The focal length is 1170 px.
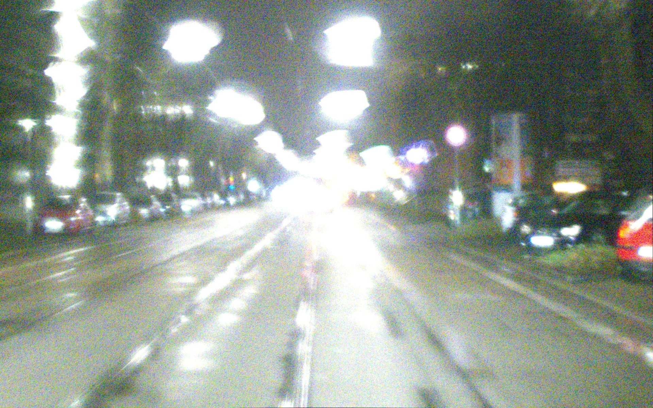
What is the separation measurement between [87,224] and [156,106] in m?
17.0

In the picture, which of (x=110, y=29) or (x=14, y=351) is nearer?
(x=14, y=351)

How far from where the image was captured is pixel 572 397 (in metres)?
8.73

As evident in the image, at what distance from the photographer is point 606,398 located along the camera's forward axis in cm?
871

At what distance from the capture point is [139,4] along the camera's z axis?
4813 cm

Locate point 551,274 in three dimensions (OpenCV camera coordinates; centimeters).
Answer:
(397, 129, 2035)

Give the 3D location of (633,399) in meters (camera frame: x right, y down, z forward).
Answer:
(2.29, 1.47, 8.65)

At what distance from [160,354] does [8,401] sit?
2506 mm

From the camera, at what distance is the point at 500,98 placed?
36445mm

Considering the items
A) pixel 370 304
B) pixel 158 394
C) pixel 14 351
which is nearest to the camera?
pixel 158 394

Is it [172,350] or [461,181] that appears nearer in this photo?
[172,350]

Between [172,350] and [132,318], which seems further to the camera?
[132,318]

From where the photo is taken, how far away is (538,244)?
968 inches

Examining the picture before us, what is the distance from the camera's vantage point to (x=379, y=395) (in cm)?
857

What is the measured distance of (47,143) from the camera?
37.9 m

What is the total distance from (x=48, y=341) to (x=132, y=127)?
47.1 metres

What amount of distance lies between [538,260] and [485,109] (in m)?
12.7

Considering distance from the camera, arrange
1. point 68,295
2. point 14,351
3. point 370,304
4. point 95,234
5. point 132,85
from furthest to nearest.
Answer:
point 132,85 → point 95,234 → point 68,295 → point 370,304 → point 14,351

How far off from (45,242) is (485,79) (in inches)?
569

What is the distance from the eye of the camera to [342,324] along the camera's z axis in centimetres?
1313

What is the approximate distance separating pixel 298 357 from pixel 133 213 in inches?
1610

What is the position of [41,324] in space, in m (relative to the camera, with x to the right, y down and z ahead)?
(-3.16, 1.39, 13.04)

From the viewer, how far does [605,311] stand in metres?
15.0
